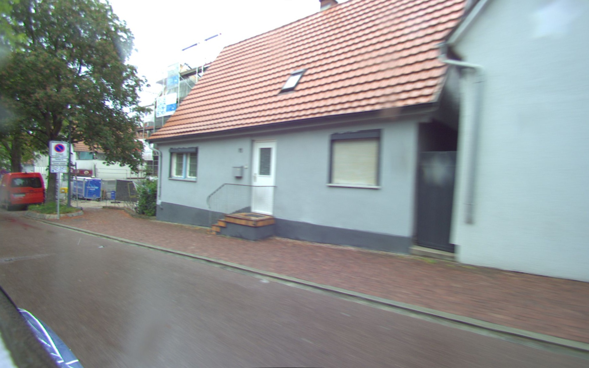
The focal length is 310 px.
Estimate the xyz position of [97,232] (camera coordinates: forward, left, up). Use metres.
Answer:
(10.20, 6.43, -1.60)

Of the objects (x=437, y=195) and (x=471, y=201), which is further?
(x=437, y=195)

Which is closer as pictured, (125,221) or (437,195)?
(437,195)

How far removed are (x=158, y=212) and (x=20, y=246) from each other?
4.90 metres

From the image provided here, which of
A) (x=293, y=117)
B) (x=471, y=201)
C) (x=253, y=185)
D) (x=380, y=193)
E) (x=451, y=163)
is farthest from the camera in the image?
(x=253, y=185)

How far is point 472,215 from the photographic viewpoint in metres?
5.01

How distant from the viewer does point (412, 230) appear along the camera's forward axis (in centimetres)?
580

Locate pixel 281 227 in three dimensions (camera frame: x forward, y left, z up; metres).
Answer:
(7.92, 0.22, -1.11)

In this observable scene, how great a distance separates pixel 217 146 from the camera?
9.87m

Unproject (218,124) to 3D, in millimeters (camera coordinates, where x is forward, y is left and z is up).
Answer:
(9796, 2295, 1823)

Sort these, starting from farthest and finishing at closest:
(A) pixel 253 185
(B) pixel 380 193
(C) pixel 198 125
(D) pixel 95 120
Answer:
(D) pixel 95 120 > (C) pixel 198 125 > (A) pixel 253 185 > (B) pixel 380 193

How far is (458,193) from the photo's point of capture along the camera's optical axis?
5207 millimetres

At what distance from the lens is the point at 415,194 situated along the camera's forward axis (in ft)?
19.3

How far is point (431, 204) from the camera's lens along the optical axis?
575 cm

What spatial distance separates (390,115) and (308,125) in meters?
2.00

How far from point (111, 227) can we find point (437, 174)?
11243mm

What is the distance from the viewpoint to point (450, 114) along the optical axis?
6880 mm

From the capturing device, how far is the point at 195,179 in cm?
1059

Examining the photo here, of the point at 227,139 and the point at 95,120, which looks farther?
the point at 95,120

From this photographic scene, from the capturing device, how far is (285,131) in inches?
313

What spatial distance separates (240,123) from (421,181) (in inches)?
208

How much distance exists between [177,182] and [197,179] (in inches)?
51.5

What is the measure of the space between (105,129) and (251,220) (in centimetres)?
1224
